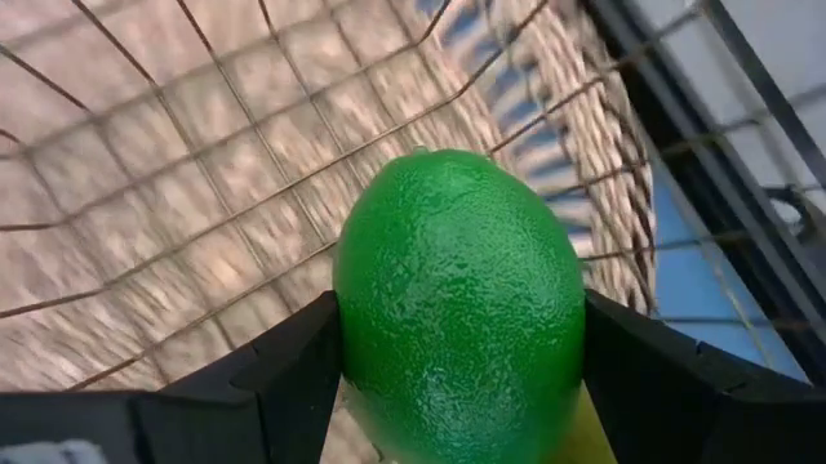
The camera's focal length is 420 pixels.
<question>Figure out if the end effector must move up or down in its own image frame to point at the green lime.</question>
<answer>Up</answer>
